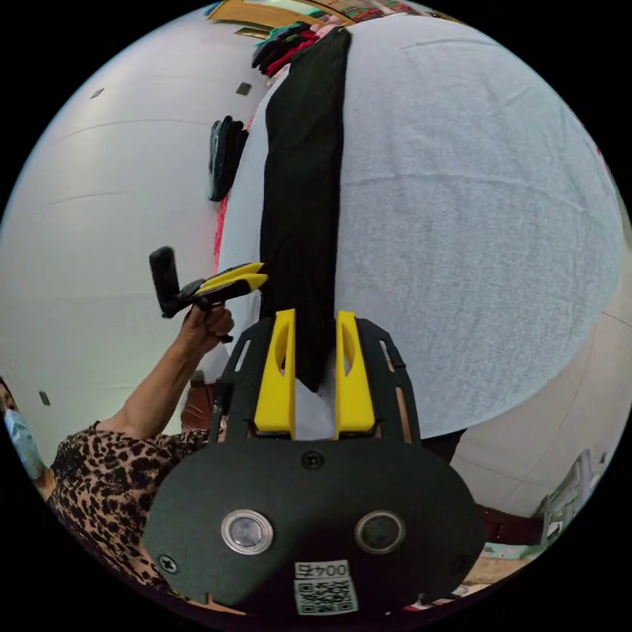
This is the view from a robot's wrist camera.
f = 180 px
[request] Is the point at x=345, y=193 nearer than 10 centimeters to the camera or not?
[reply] no
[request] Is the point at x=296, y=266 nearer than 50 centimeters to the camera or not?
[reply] yes
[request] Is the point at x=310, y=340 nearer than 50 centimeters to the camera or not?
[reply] yes
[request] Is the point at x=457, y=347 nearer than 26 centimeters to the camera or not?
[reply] yes
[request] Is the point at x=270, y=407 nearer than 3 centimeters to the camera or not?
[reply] no
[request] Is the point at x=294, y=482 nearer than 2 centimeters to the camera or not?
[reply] no
